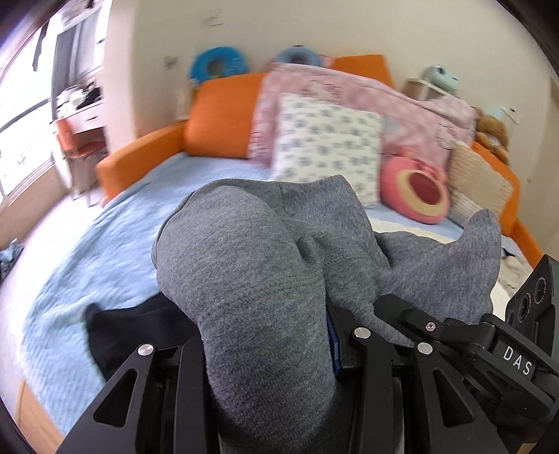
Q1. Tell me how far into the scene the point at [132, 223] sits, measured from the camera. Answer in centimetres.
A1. 52.6 cm

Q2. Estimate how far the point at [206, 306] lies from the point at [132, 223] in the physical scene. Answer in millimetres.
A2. 617 mm

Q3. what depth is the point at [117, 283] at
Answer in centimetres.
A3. 38.7 cm

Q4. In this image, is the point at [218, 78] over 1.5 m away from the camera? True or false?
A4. false

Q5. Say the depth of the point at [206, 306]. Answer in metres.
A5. 0.077 m

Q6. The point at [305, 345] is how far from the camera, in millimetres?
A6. 69 mm

